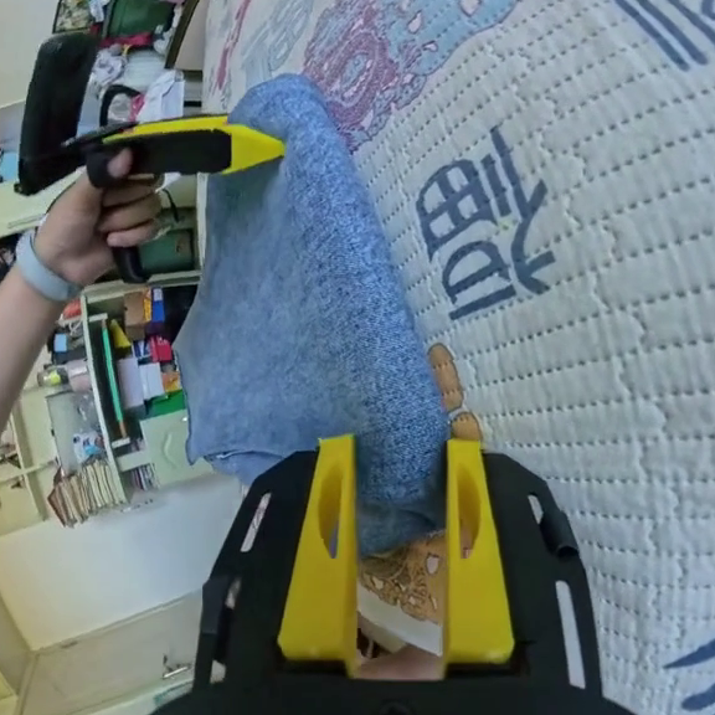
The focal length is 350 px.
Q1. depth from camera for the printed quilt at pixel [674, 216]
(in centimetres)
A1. 6.6 cm.

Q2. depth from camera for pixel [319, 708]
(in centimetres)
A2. 3.4 cm.

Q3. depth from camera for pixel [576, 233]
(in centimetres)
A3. 9.3 cm.

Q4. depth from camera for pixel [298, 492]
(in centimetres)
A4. 9.1 cm.

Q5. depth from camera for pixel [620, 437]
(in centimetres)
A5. 8.6 cm.

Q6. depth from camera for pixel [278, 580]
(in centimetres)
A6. 6.5 cm.

